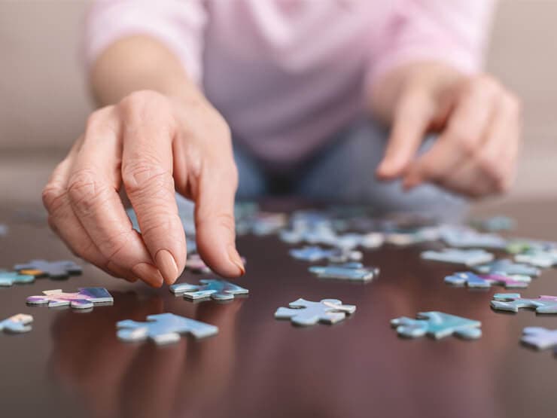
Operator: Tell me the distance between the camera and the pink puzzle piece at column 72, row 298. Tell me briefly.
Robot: Roughly 373 mm.
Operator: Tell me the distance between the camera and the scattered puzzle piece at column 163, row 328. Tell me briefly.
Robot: Roughly 334 mm.
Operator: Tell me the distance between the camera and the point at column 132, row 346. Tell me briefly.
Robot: Roughly 324 mm.
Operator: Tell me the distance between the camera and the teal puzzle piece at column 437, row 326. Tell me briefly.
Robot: Roughly 342 mm.
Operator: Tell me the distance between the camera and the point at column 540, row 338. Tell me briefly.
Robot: Roughly 332 mm.
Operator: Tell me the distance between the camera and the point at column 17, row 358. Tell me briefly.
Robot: Roughly 314 mm.
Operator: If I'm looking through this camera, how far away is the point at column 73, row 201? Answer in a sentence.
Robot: The depth is 386 mm.
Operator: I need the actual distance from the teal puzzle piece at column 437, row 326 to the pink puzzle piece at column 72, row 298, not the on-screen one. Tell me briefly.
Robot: About 149 mm apart.
